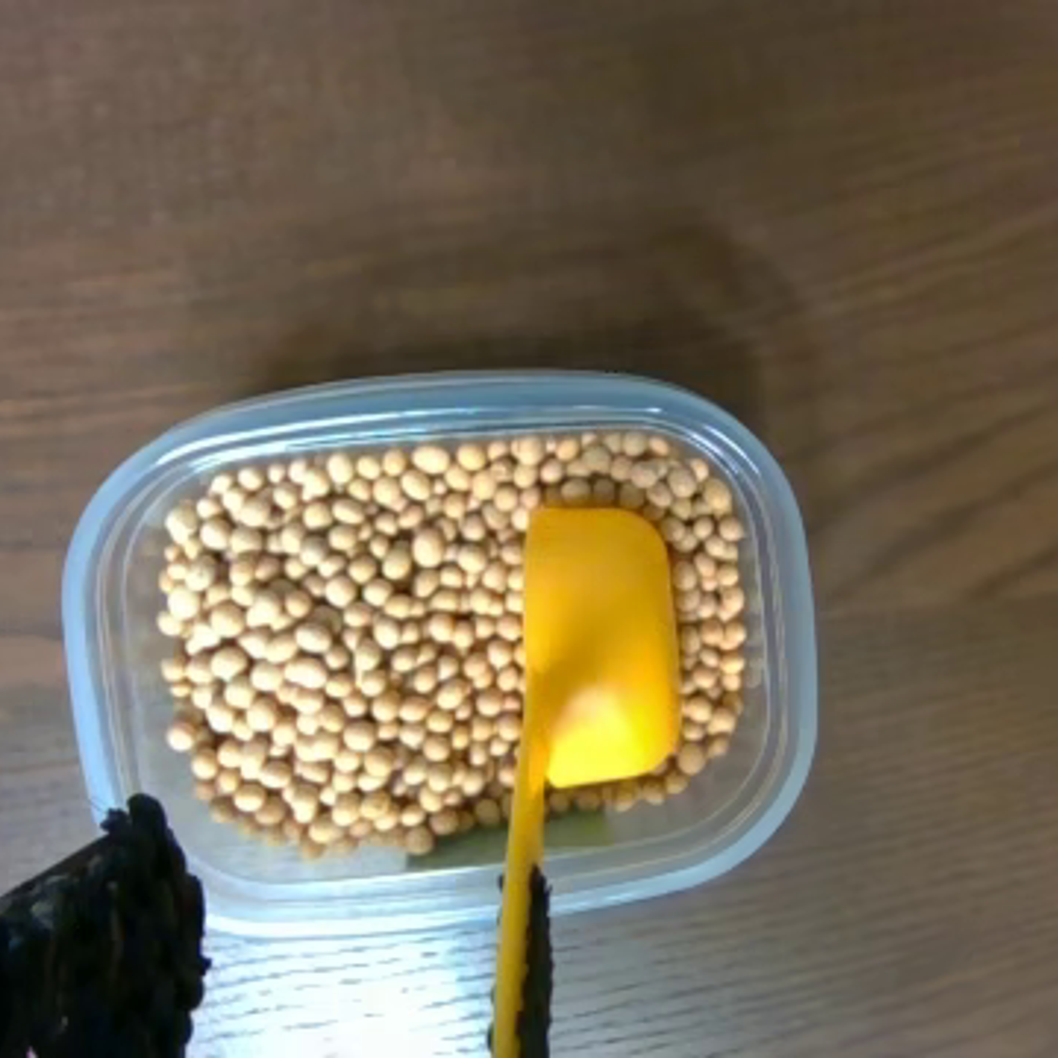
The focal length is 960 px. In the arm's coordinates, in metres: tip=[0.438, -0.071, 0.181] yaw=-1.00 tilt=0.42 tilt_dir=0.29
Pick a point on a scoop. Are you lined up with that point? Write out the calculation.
Scoop: pixel (601, 730)
Where the gripper would land: (571, 673)
Gap right in the image: about 0.007 m
Gap up in the image: about -0.014 m
Image right, in the arm's axes = (cos(yaw), sin(yaw)) = (cos(-1.00), sin(-1.00)) = (0.540, -0.841)
Image up, in the arm's axes = (-sin(yaw), cos(yaw)) = (0.841, 0.540)
Move = gap right * image right + gap up * image up = 0.007 * (0.540, -0.841) + (-0.014) * (0.841, 0.540) = (-0.008, -0.013) m
New position = tip + move = (0.438, -0.071) + (-0.008, -0.013) = (0.430, -0.084) m
Distance to move = sqrt((-0.008)^2 + (-0.013)^2) = 0.015 m
Lined up (within 0.02 m)? 0.015 < 0.02, so yes
